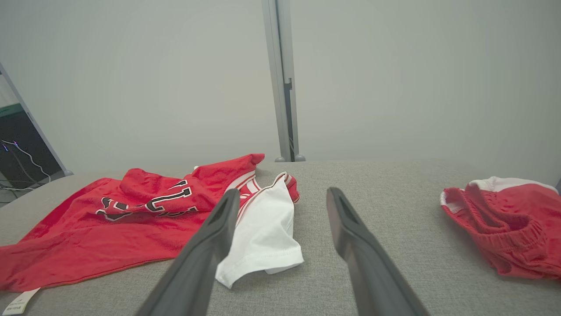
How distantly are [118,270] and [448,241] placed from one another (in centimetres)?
39.8

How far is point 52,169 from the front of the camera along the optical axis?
163.1cm

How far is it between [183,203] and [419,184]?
37.4 centimetres

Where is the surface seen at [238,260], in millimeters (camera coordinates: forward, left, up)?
(213, 41, -84)

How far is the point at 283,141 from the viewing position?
2.572 ft

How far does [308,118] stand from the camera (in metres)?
0.734

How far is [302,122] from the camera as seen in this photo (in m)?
0.742

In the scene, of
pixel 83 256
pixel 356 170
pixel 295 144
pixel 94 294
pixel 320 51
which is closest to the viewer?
pixel 94 294

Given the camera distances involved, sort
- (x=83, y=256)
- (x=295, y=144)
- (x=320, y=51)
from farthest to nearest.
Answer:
(x=295, y=144) → (x=320, y=51) → (x=83, y=256)

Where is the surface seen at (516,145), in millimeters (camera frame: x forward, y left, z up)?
(682, -790, 101)

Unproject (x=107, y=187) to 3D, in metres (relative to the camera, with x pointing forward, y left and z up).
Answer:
(0.403, 0.325, -0.022)

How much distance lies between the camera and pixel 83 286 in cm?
24.6

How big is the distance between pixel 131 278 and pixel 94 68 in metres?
0.801

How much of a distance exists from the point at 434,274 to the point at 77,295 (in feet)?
1.300

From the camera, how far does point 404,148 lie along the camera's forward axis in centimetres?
74.1

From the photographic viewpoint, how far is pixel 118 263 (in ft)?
0.855

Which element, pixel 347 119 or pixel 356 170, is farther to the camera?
pixel 347 119

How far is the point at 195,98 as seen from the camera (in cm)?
72.8

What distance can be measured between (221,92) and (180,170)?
13.10 inches

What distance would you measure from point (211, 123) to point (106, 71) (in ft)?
1.260

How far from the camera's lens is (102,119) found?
2.634ft

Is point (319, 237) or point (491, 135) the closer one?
point (319, 237)

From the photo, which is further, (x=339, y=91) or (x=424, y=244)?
(x=339, y=91)
